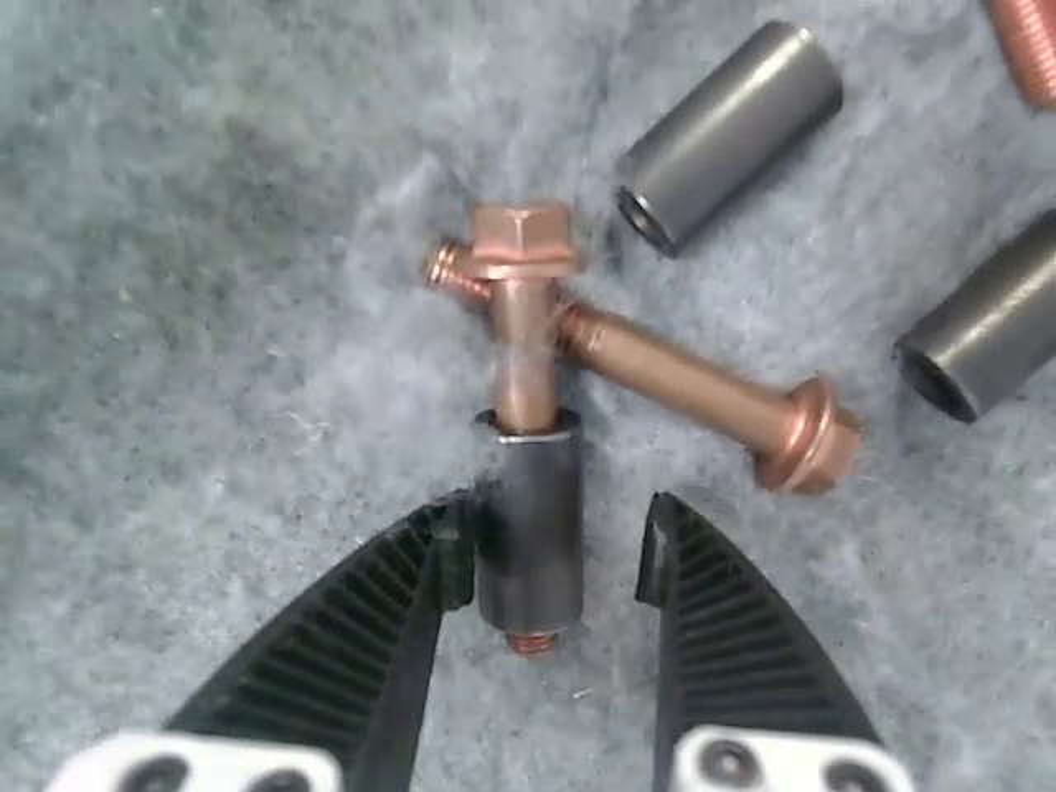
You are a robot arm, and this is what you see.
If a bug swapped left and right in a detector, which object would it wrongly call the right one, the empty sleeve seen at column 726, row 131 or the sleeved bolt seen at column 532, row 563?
the sleeved bolt

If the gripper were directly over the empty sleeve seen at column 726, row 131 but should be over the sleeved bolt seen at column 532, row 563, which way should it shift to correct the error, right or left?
left

